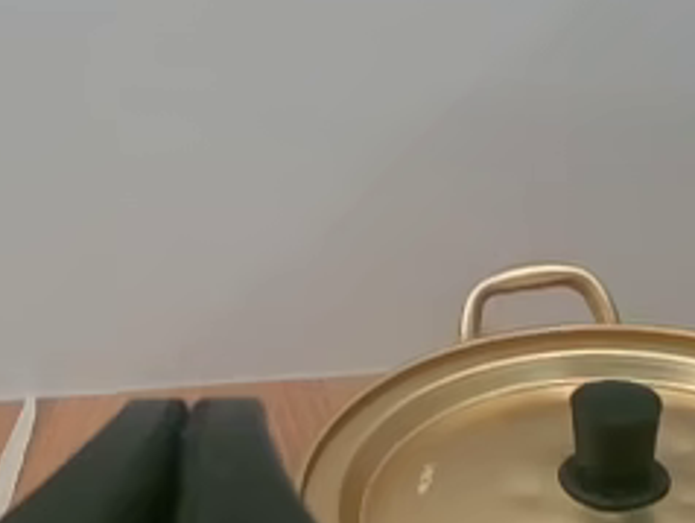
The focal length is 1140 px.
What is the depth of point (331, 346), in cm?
51.6
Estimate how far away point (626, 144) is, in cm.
47.9
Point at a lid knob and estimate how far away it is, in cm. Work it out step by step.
Pixel: (611, 471)
Edge pixels: (614, 381), (614, 509)
Size in pixels = 509 - 381 = 128 px
Real size: about 3.3 cm
Distance from the camera = focal length * real size / size in pixels = 1140 * 3.3 / 128 = 29.4 cm
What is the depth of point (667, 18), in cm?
45.9
